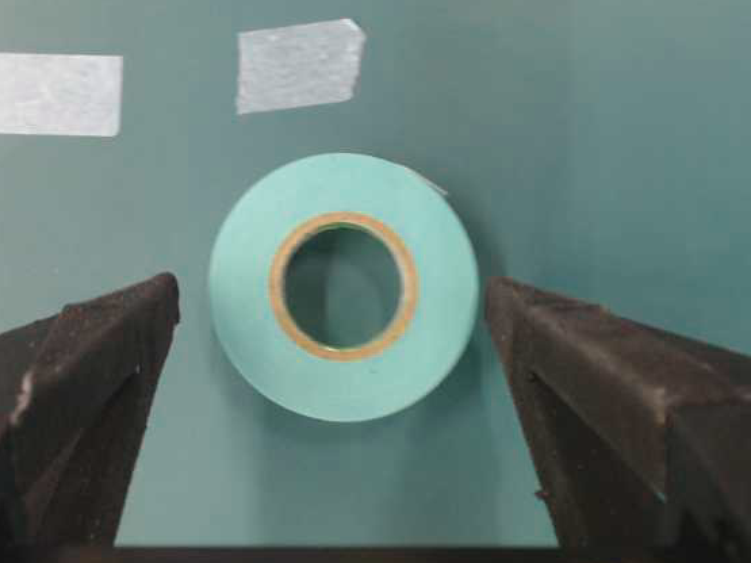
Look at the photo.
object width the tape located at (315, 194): 5.4 cm
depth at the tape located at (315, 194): 17.6 cm
